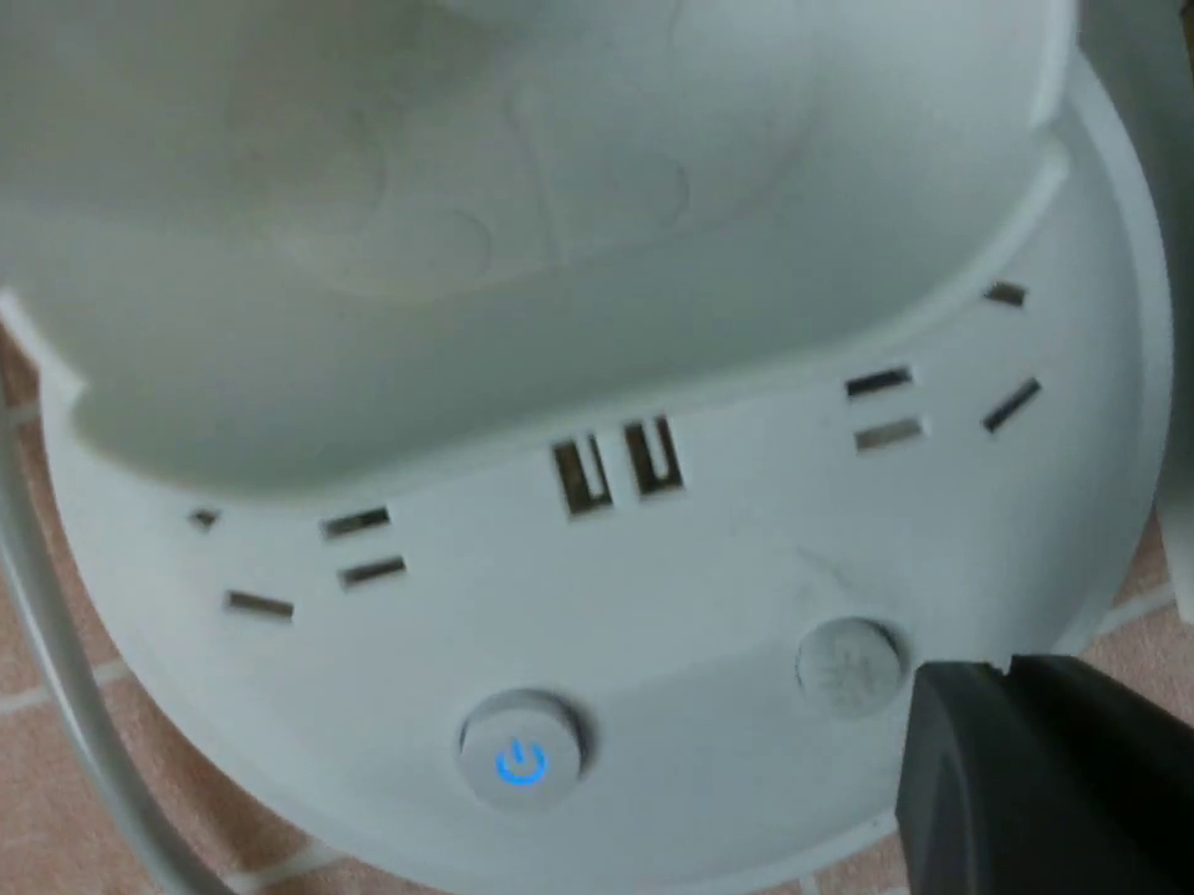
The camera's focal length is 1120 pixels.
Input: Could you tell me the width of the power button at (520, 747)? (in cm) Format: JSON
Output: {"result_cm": 1.5}
